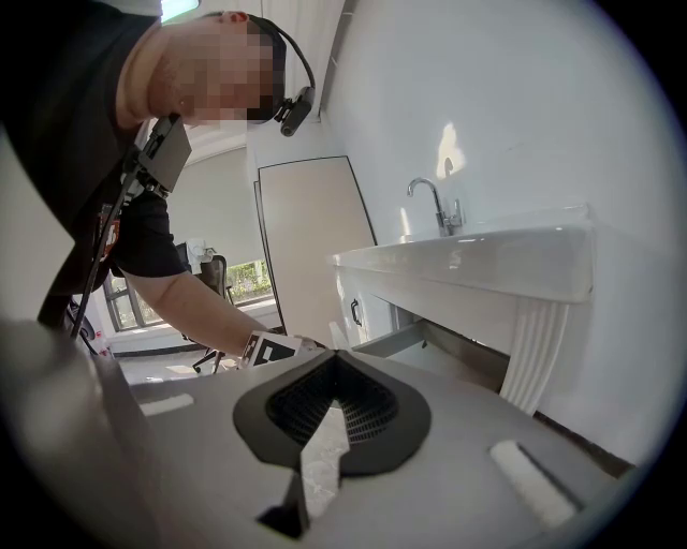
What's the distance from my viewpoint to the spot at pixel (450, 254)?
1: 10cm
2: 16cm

2

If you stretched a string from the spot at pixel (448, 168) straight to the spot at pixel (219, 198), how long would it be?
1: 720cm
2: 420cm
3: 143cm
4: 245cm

4

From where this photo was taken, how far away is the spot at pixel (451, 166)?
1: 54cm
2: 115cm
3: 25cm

1

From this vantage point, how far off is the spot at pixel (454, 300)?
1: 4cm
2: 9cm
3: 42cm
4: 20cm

4

